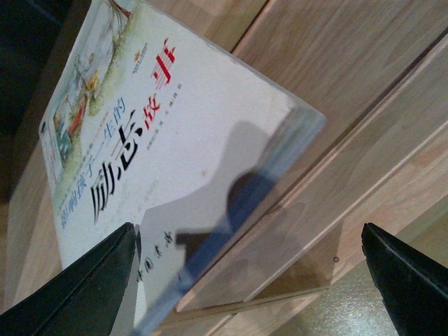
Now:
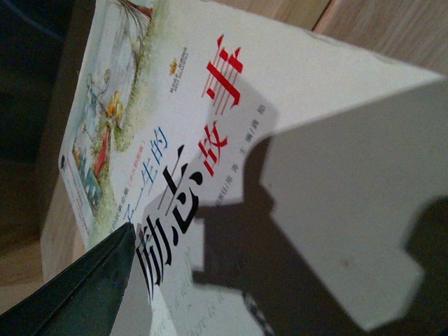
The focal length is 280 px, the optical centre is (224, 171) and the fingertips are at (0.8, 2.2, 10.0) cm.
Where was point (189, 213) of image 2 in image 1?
[130, 156]
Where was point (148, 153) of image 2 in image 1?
[111, 116]
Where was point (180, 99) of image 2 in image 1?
[138, 78]
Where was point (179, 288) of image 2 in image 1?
[115, 209]
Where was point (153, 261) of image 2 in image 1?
[101, 194]
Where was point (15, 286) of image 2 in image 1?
out of view
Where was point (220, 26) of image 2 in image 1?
[167, 31]
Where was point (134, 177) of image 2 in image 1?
[98, 134]
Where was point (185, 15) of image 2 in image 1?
[149, 20]
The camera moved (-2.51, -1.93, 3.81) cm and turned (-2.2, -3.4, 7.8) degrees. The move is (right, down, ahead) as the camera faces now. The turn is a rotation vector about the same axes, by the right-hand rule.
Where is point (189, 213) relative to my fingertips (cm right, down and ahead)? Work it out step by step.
Same point in image 1: (130, 156)
Lens distortion: small
Without the rotation = (130, 156) rotated by (2.2, 3.4, -7.8) degrees = (146, 157)
Shift in y = 157 - 213 = -56 px
Pixels from centre = 157 - 171 = -14 px
Depth = (focal length * move down - pixels from centre * move ahead) / shift = (280 * (-1.93) - (-14) * 3.81) / (-56) = (-540.4 - (-53.34)) / (-56) = -487.06 / (-56) = 8.7 cm
Right of the camera = (x - centre x) * depth / focal length = (189 - 224) * 8.7 / 280 = -1.1 cm
Down from the camera = (y - centre y) * depth / focal length = (213 - 171) * 8.7 / 280 = 1.3 cm
Offset = (right, down, depth) - fingertips = (-1.1, 1.3, 8.7) - (0.8, 2.2, 10.0) = (-1.9, -0.9, -1.3) cm
Would the fingertips close on that exact spot? maybe
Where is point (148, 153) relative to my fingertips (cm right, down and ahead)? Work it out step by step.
Same point in image 1: (111, 116)
Lens distortion: small
Without the rotation = (111, 116) rotated by (2.2, 3.4, -7.8) degrees = (122, 121)
Shift in y = 121 - 153 = -32 px
Pixels from centre = 121 - 171 = -50 px
Depth = (focal length * move down - pixels from centre * move ahead) / shift = (280 * (-1.93) - (-50) * 3.81) / (-32) = (-540.4 - (-190.5)) / (-32) = -349.9 / (-32) = 10.9 cm
Right of the camera = (x - centre x) * depth / focal length = (148 - 224) * 10.9 / 280 = -3.0 cm
Down from the camera = (y - centre y) * depth / focal length = (153 - 171) * 10.9 / 280 = -0.7 cm
Offset = (right, down, depth) - fingertips = (-3.0, -0.7, 10.9) - (0.8, 2.2, 10.0) = (-3.8, -2.9, 0.9) cm
Would the fingertips close on that exact spot? no
